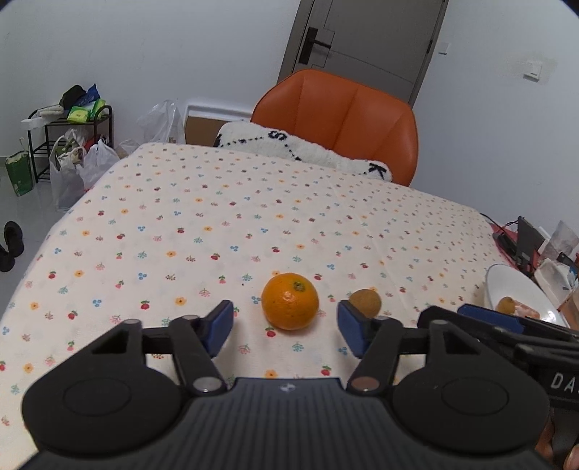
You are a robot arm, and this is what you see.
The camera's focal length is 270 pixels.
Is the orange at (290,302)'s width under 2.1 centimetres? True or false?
False.
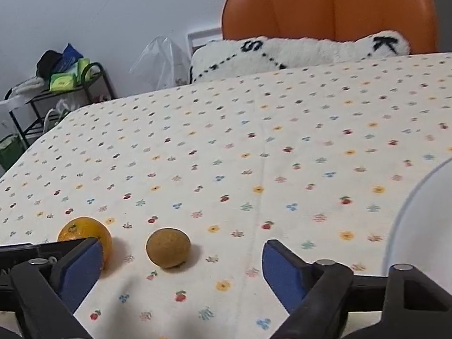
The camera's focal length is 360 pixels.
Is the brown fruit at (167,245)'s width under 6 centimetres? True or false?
True.
